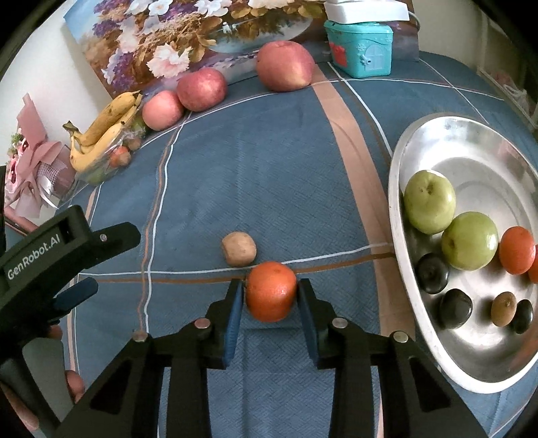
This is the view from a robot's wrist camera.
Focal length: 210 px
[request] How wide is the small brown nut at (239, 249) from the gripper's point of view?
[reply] 2.3cm
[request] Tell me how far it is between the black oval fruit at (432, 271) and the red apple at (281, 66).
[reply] 25.4cm
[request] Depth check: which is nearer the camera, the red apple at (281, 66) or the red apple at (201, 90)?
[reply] The red apple at (281, 66)
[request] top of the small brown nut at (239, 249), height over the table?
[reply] 1.7cm
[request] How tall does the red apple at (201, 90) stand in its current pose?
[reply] 4.9cm
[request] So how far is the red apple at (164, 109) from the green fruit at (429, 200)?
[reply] 34.7cm
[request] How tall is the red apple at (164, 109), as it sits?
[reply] 5.0cm
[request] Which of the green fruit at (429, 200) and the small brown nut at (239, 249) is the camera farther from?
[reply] The small brown nut
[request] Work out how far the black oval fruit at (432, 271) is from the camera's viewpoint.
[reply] 9.3cm
